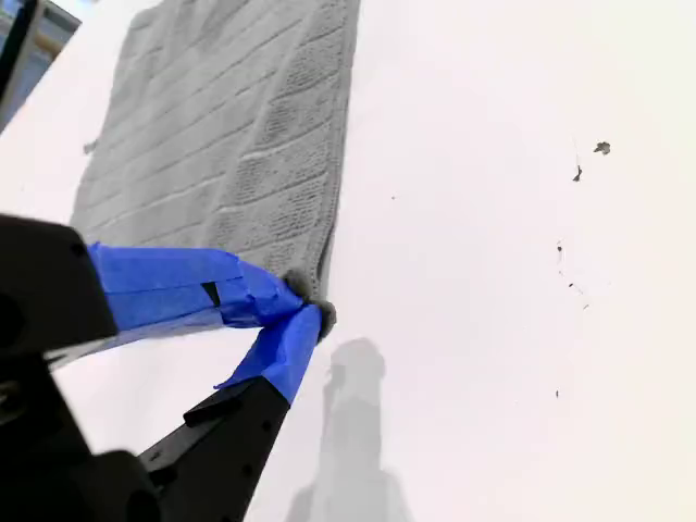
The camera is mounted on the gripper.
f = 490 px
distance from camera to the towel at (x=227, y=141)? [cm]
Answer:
27.1 cm.
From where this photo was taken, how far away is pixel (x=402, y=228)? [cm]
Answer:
16.8 cm.
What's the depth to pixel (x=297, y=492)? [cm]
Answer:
16.2 cm.
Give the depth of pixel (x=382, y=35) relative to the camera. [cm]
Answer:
21.1 cm.
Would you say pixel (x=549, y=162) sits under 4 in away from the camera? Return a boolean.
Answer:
False
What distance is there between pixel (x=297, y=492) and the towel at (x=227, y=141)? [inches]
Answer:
7.3 in.
